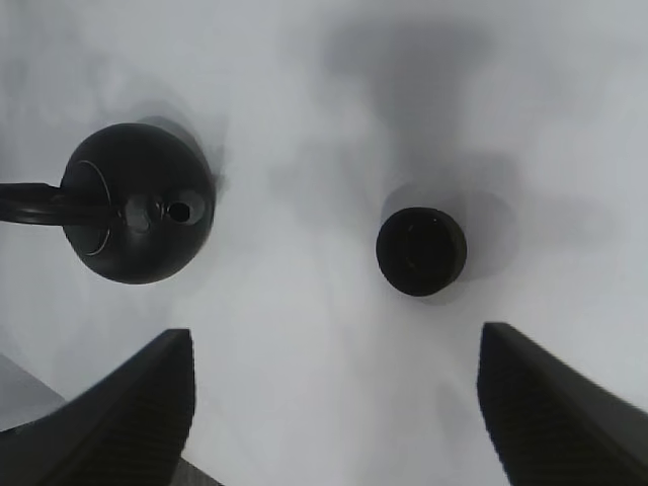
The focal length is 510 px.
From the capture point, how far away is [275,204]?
0.371 m

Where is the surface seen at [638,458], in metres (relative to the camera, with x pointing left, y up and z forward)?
(-0.040, -0.030, 0.066)

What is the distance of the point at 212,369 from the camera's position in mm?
418

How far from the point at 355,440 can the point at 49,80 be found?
18.92 inches

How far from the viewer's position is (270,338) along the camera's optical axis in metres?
0.379

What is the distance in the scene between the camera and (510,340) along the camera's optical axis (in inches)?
4.13

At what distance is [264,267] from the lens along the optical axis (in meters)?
0.380

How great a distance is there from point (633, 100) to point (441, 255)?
11.8 centimetres

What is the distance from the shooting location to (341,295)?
0.340 m

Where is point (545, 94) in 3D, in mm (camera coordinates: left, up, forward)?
(-114, 67, 263)

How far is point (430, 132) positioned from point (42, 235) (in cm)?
46.8

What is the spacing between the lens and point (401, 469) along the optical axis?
32.1 centimetres

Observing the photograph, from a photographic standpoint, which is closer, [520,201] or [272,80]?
[520,201]

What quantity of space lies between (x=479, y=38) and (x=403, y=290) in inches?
5.71

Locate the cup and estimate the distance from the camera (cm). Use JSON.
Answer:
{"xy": [422, 250], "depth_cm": 29.2}

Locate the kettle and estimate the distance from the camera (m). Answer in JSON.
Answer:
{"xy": [137, 203], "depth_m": 0.343}

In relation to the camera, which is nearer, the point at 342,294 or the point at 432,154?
the point at 432,154

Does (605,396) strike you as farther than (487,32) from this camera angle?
No

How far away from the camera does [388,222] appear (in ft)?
0.973
